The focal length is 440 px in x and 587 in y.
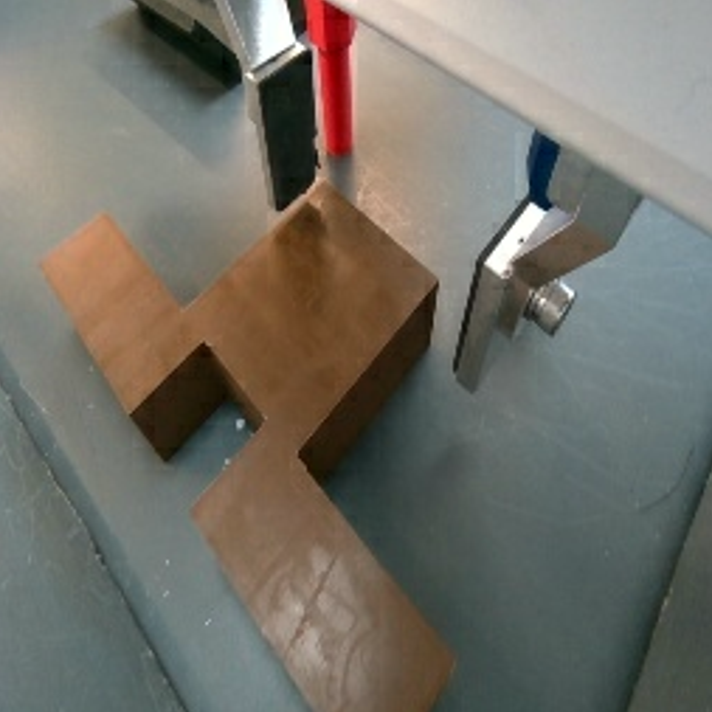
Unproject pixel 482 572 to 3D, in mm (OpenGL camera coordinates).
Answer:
(42, -54, -145)

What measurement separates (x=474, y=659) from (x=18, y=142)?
0.307 meters

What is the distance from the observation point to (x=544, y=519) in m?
0.151

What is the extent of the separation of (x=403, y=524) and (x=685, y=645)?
8.2 cm

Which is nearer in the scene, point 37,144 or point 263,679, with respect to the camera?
point 263,679

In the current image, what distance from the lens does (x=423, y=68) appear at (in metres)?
0.265

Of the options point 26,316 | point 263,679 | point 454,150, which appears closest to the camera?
point 263,679

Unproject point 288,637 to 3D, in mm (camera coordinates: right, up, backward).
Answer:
(-17, -54, -111)

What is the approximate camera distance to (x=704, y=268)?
0.194 metres

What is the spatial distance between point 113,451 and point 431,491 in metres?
0.122

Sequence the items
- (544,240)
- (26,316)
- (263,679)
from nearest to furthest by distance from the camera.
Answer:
(544,240), (263,679), (26,316)

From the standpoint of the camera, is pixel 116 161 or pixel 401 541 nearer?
pixel 401 541

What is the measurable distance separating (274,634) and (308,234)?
0.348 feet

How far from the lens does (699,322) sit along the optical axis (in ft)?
0.598

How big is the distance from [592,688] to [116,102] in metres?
0.317

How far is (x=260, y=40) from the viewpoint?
5.67 inches

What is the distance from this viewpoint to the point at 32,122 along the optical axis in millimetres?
258

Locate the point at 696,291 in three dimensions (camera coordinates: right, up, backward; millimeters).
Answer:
(146, 21, -189)

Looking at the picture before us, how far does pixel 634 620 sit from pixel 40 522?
7.59 inches

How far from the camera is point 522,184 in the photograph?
220mm

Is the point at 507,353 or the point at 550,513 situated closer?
the point at 550,513

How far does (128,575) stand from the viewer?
148 millimetres

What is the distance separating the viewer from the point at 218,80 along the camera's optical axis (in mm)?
269
